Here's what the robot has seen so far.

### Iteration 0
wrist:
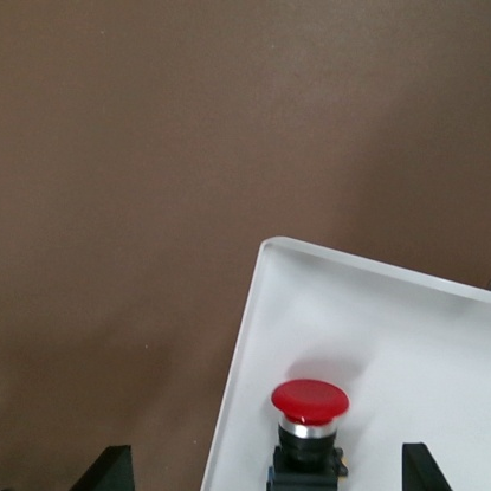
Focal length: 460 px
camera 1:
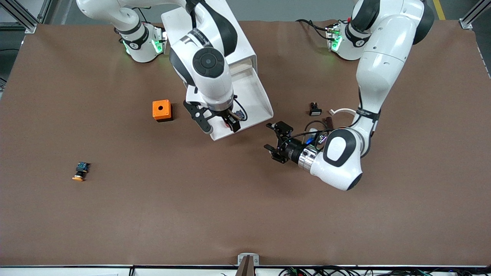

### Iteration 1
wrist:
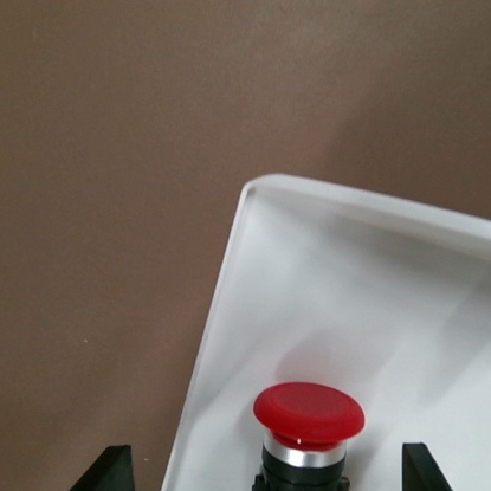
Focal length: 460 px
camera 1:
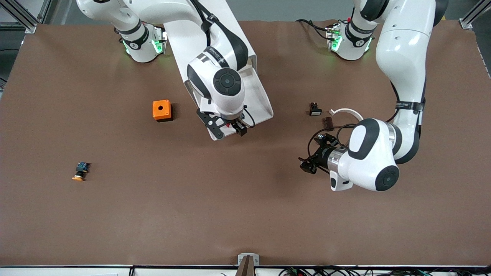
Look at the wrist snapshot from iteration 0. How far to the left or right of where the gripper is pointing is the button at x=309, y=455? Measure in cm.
right by 1.7 cm
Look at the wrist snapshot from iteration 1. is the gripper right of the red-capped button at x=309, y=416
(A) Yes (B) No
B
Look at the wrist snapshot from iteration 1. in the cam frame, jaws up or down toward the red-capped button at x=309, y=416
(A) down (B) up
B
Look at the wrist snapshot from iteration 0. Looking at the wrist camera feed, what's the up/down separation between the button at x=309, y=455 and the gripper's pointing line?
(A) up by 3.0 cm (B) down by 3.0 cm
B
